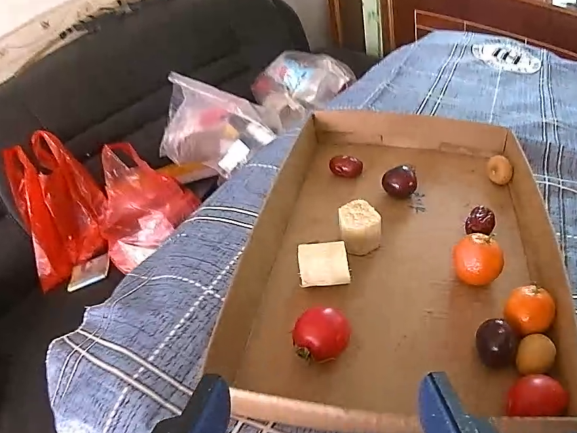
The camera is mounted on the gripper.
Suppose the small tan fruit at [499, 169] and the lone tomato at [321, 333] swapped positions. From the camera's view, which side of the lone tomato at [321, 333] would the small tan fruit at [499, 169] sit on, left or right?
left
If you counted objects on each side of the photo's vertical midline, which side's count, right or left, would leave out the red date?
left
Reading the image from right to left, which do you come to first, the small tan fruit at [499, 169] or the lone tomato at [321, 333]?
the small tan fruit
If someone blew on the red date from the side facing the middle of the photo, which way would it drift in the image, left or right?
right
